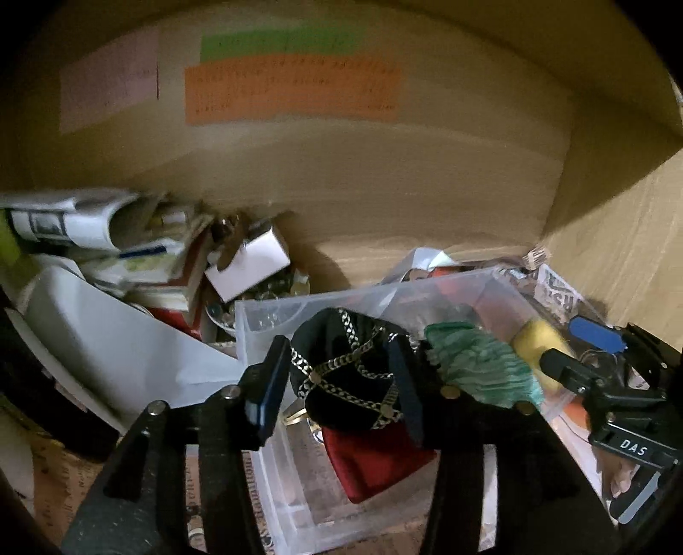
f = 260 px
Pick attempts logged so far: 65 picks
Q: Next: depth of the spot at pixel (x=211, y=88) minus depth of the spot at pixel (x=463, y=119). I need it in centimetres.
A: -6.3 centimetres.
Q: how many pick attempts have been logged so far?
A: 65 picks have been logged so far.
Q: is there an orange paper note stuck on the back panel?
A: Yes, there's an orange note stuck on it.
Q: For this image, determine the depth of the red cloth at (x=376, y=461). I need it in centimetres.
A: The red cloth at (x=376, y=461) sits about 13.1 centimetres away.
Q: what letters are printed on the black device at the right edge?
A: DAS
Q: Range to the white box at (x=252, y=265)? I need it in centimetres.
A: Somewhere near 21.2 centimetres.
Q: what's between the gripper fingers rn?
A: A black fabric bundle with a chain pattern is between the fingers.
